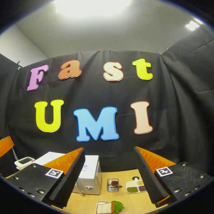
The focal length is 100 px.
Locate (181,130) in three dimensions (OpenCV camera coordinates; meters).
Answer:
(0.631, 0.220, 0.603)

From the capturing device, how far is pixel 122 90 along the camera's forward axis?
0.779m

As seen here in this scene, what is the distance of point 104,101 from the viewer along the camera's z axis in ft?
2.483

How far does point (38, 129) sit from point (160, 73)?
1.321 metres

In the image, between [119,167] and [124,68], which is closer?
[119,167]

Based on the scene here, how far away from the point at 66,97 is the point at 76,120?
0.772 ft

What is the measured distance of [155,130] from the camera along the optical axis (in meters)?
0.715

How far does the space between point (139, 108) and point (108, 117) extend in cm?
26.9

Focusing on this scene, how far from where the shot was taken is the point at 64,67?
79.3cm

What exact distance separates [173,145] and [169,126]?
0.215m

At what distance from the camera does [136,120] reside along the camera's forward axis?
2.411ft

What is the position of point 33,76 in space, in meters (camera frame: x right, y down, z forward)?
(-0.789, -0.367, 0.742)

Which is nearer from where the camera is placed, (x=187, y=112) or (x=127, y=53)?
(x=187, y=112)

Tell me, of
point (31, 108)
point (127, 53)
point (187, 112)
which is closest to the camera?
point (187, 112)

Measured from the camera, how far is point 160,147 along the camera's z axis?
0.675 metres

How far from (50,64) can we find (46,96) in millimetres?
434

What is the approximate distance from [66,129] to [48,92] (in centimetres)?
40.8

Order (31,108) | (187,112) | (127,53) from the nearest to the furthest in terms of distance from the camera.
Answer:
1. (187,112)
2. (31,108)
3. (127,53)

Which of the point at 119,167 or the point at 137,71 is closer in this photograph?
the point at 119,167

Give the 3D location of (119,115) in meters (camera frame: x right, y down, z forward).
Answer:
(0.099, 0.080, 0.740)

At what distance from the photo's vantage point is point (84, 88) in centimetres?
76.9

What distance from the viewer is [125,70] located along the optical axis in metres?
0.818

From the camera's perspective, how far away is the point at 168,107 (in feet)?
2.365
